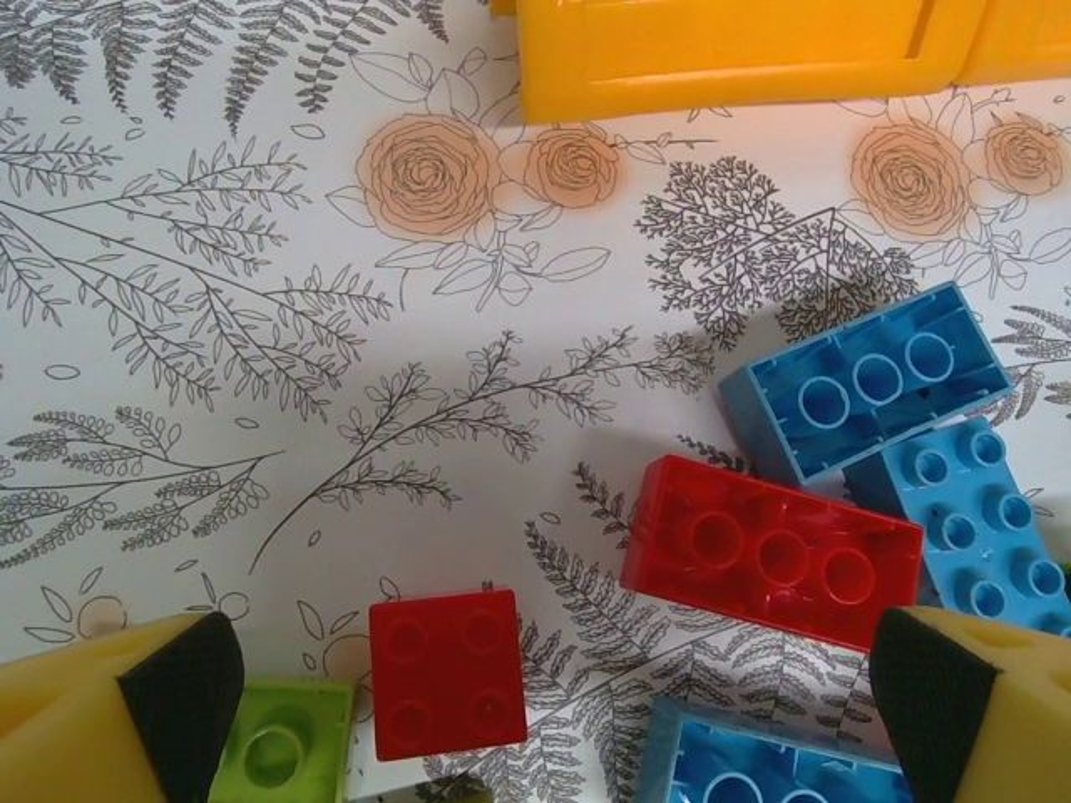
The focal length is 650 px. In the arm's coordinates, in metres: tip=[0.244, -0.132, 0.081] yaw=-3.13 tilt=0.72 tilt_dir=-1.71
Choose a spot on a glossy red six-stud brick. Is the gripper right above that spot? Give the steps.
Glossy red six-stud brick: pixel (727, 542)
Where the gripper would land: (523, 620)
Error right in the picture ≈ 0.046 m
Error up in the picture ≈ 0.016 m
Picture right, in the arm's axes = (cos(yaw), sin(yaw)) = (cos(-3.13), sin(-3.13)) = (-1.000, -0.012)
Picture up, in the arm's axes = (-sin(yaw), cos(yaw)) = (0.012, -1.000)
Move = error right × picture right + error up × picture up = 0.046 × (-1.000, -0.012) + 0.016 × (0.012, -1.000) = (-0.046, -0.017) m
New position = tip + move = (0.244, -0.132) + (-0.046, -0.017) = (0.198, -0.149) m
Length of the move = √((-0.046)² + (-0.017)²) = 0.049 m
Lined up (within 0.02 m)? 0.049 ≥ 0.02, so no
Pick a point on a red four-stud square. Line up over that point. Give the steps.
Red four-stud square: pixel (447, 685)
Where the gripper would land: (523, 620)
Error right in the picture ≈ -0.016 m
Error up in the picture ≈ -0.012 m
Picture right, in the arm's axes = (cos(yaw), sin(yaw)) = (cos(-3.13), sin(-3.13)) = (-1.000, -0.012)
Picture up, in the arm's axes = (-sin(yaw), cos(yaw)) = (0.012, -1.000)
Move = error right × picture right + error up × picture up = -0.016 × (-1.000, -0.012) + (-0.012) × (0.012, -1.000) = (0.016, 0.012) m
New position = tip + move = (0.244, -0.132) + (0.016, 0.012) = (0.260, -0.120) m
Length of the move = √(0.016² + 0.012²) = 0.02000 m
Lined up before moving (within 0.02 m)? 0.02000 ≥ 0.02, so no
